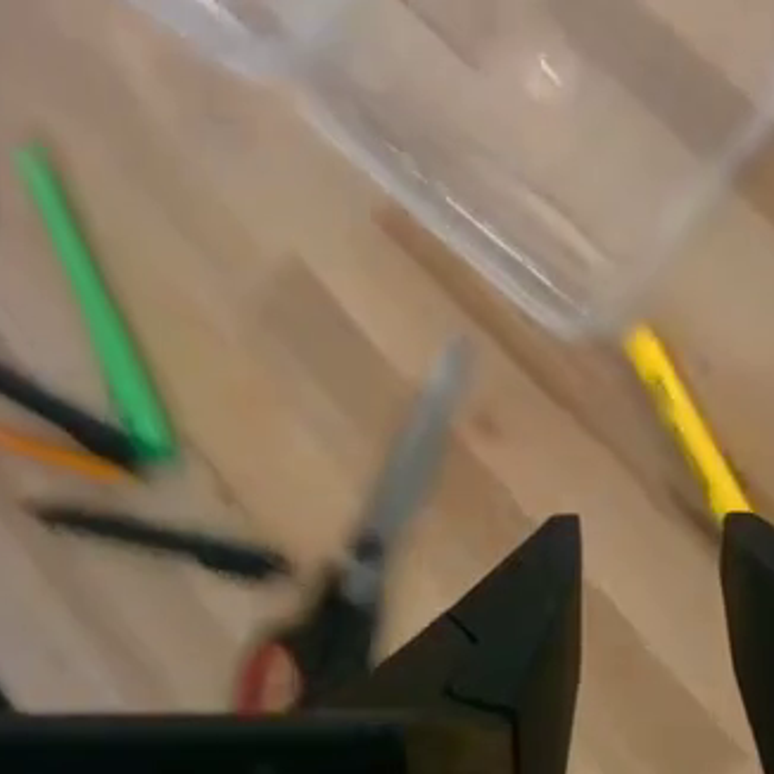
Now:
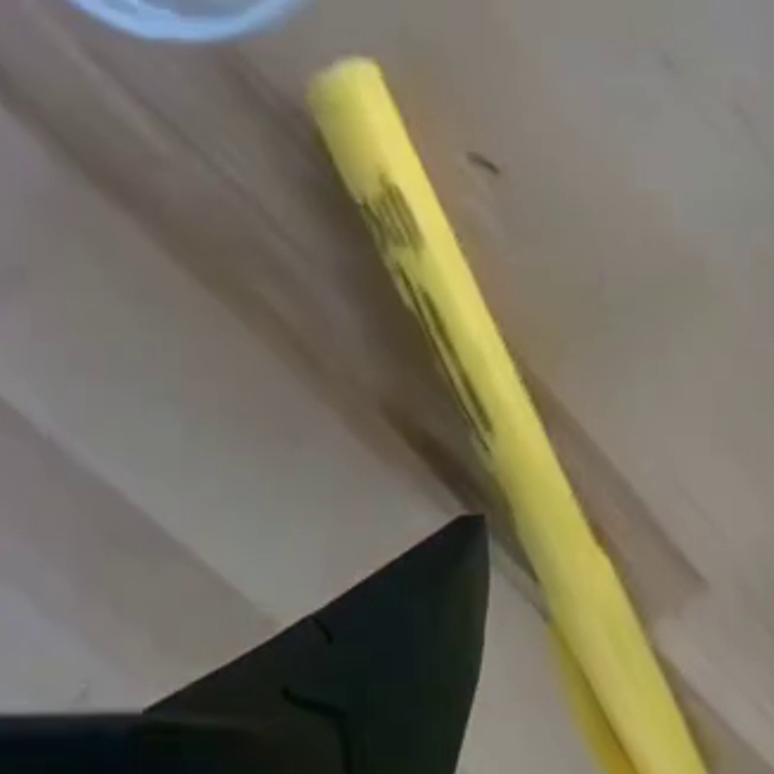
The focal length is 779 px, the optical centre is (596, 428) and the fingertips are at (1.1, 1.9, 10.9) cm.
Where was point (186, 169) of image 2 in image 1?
[586, 388]
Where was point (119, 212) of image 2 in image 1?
[560, 407]
